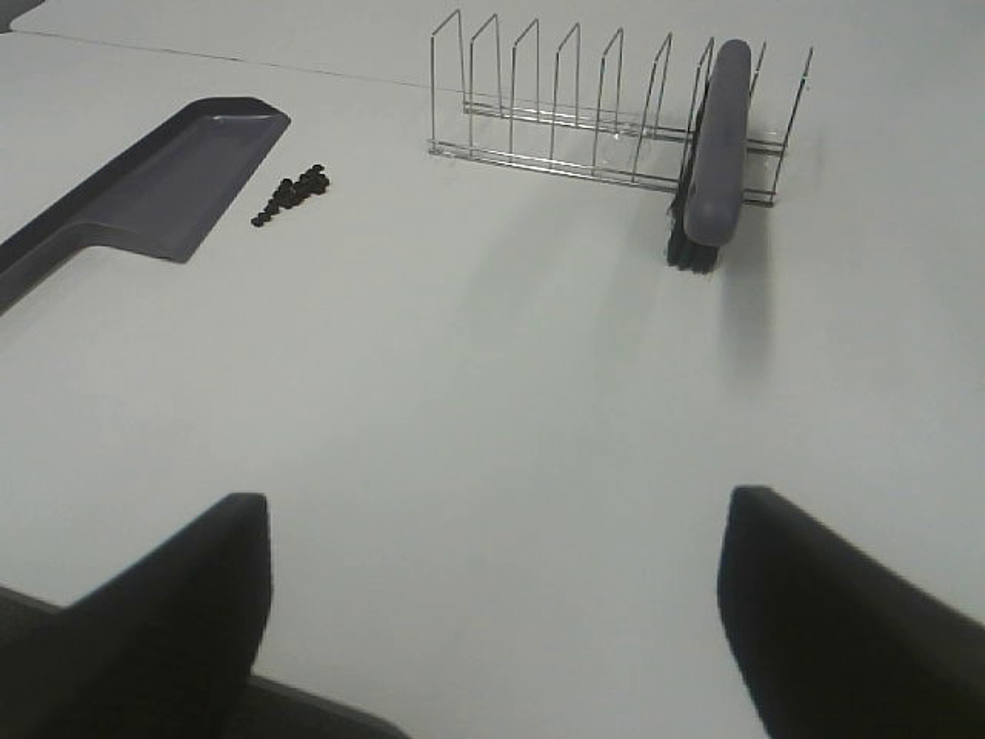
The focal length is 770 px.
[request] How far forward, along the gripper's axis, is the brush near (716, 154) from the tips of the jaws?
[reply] 34 cm
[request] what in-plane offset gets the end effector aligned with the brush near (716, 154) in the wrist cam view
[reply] 13 cm to the right, then 2 cm up
